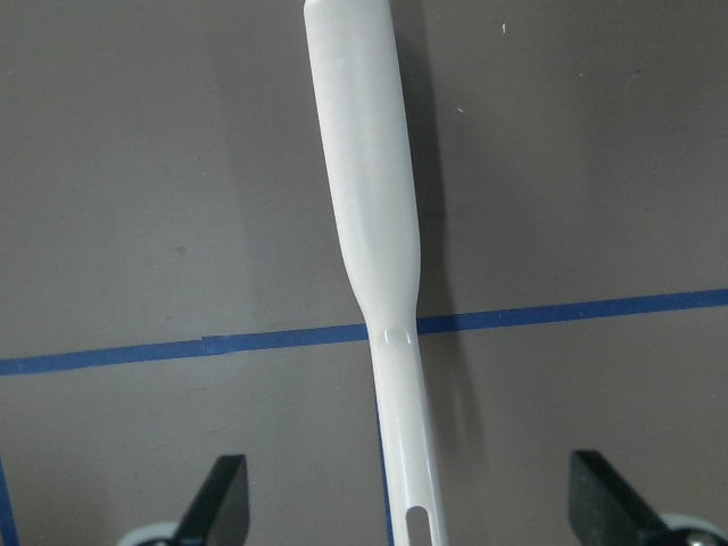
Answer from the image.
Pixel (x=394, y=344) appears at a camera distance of 25 centimeters.
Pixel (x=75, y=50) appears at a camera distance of 28 centimeters.
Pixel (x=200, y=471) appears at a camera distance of 32 centimeters.
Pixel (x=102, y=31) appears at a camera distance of 28 centimeters.
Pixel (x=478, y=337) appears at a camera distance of 31 centimeters.
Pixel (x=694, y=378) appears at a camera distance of 32 centimeters.
